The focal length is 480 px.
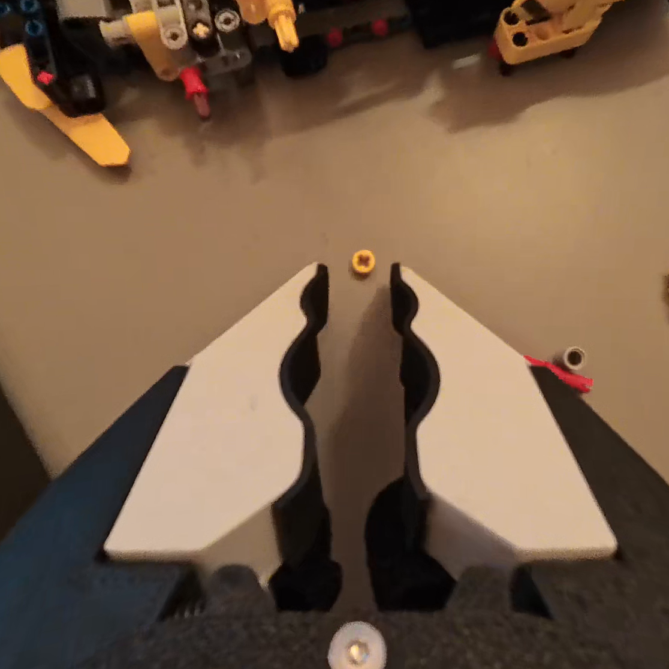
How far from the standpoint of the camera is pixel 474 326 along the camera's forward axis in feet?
0.343

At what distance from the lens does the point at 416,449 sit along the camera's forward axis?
7.7cm

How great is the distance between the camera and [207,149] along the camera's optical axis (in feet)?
0.546

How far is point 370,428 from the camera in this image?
154 mm

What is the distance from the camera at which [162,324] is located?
160 mm

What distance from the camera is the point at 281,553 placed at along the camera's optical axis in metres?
0.073

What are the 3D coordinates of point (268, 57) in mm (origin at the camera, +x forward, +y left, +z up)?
(169, 23, 97)

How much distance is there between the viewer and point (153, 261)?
0.163 m

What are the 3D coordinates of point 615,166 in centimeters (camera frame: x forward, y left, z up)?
(16.1, -9.9, 5.8)

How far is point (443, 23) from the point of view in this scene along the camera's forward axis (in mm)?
157

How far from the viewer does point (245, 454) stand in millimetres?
78

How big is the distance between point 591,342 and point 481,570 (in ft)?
0.391

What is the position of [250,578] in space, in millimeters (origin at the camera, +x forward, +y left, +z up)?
(61, 10, -30)
